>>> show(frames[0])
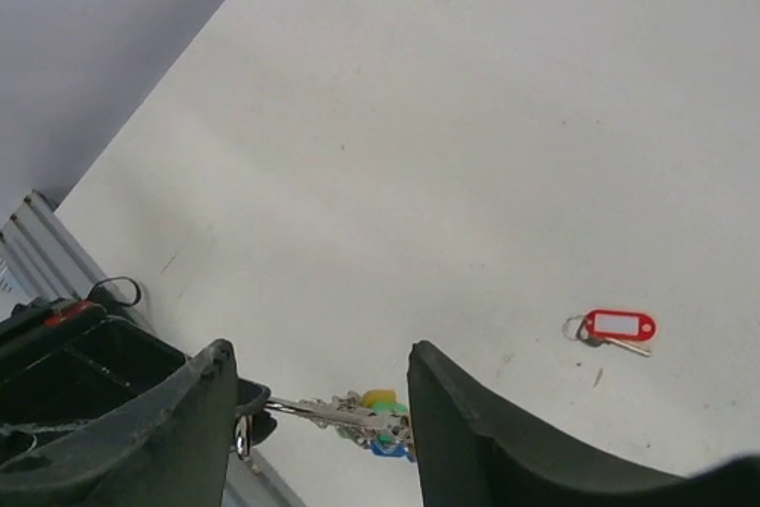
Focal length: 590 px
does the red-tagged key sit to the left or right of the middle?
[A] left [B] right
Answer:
[B]
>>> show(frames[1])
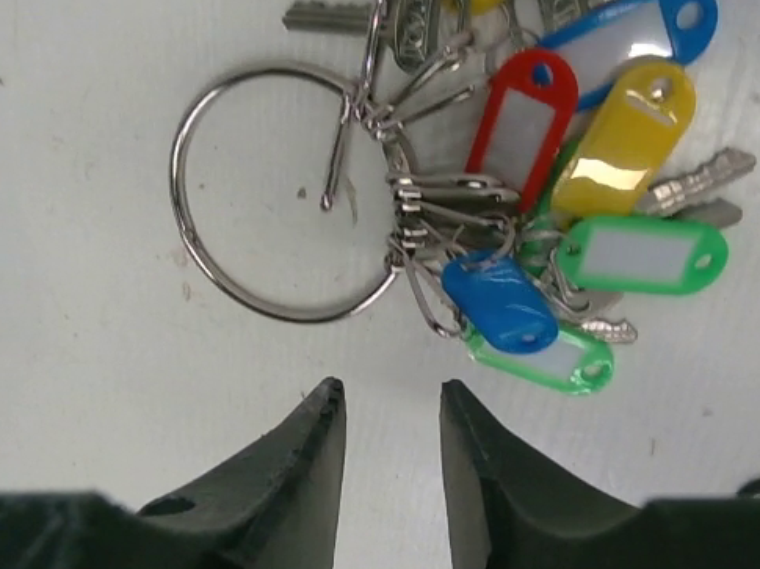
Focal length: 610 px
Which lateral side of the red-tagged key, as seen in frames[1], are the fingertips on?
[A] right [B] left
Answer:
[B]
